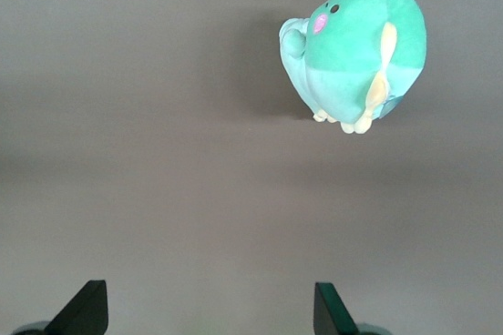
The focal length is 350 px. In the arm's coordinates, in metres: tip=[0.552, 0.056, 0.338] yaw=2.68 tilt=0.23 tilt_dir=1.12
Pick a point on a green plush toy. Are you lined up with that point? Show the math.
Green plush toy: at (354, 58)
Spot straight below the gripper: (225, 120)
Error right in the image ≈ 0.111 m
Error up in the image ≈ 0.092 m
Image right, in the arm's axes = (cos(yaw), sin(yaw)) = (cos(2.68), sin(2.68)) = (-0.895, 0.445)
Image up, in the arm's axes = (-sin(yaw), cos(yaw)) = (-0.445, -0.895)
Move = error right * image right + error up * image up = 0.111 * (-0.895, 0.445) + 0.092 * (-0.445, -0.895) = (-0.140, -0.033) m
Goal = tip + move = (0.552, 0.056) + (-0.140, -0.033) = (0.412, 0.023) m
Distance to move = sqrt((-0.140)^2 + (-0.033)^2) = 0.144 m
Lined up (within 0.02 m)? 0.144 >= 0.02, so no
